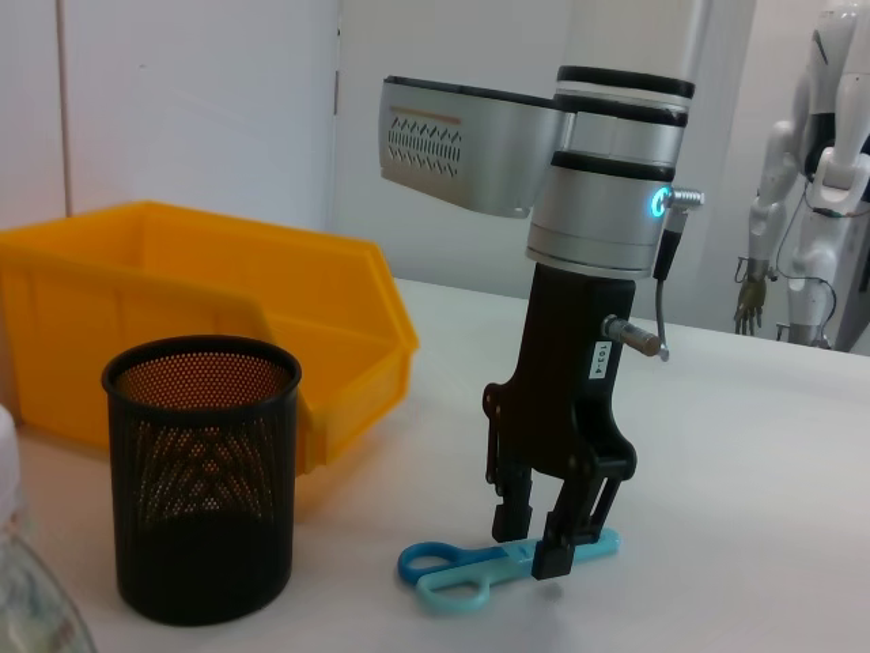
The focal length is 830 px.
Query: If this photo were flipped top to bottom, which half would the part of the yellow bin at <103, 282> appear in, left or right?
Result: left
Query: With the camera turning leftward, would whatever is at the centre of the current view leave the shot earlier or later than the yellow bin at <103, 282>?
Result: earlier
